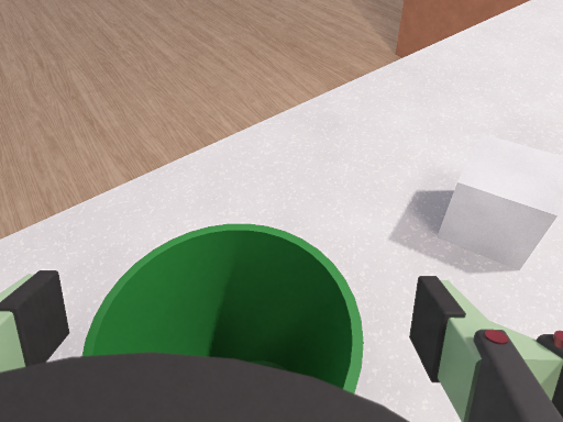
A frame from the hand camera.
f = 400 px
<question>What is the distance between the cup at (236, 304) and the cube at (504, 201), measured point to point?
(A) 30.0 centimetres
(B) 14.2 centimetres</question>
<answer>(B)</answer>
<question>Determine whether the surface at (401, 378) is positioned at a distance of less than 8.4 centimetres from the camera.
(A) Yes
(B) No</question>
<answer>(B)</answer>
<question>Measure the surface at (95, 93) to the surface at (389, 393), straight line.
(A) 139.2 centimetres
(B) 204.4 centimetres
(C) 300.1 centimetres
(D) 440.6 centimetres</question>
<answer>(B)</answer>
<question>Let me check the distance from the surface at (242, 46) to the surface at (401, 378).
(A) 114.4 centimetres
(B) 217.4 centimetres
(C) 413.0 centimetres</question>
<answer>(B)</answer>
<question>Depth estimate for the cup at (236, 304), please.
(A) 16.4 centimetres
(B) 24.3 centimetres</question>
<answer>(A)</answer>
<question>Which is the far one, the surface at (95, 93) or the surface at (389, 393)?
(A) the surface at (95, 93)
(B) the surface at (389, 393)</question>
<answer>(A)</answer>
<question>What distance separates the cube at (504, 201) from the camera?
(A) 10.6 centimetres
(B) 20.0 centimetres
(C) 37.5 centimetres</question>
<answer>(B)</answer>
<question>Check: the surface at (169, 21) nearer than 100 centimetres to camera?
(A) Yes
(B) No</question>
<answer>(B)</answer>
